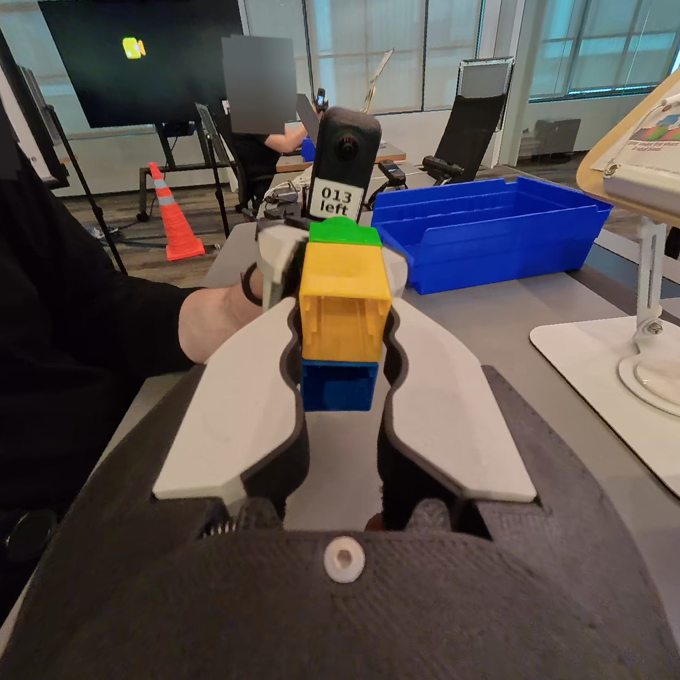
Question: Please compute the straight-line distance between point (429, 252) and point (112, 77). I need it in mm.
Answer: roughly 4256 mm

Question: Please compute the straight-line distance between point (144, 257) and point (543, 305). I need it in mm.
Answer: roughly 3144 mm

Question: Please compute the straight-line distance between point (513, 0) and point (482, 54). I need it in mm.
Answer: roughly 567 mm

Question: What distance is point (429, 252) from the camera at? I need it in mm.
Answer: Estimated at 438 mm.

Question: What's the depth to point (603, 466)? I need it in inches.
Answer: Point (603, 466) sits about 10.2 in away.

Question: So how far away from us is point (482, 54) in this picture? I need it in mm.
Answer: Estimated at 4274 mm.

